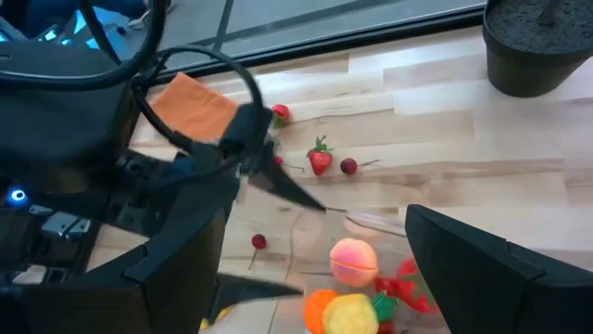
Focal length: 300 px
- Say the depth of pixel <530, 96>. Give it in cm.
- 36.9 centimeters
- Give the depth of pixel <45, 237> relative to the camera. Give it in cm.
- 49.0 centimeters
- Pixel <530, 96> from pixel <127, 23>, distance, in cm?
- 322.8 centimeters
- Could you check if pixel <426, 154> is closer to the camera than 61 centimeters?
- yes
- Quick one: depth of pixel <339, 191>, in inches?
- 16.3 inches
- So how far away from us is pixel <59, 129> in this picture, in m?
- 0.135 meters
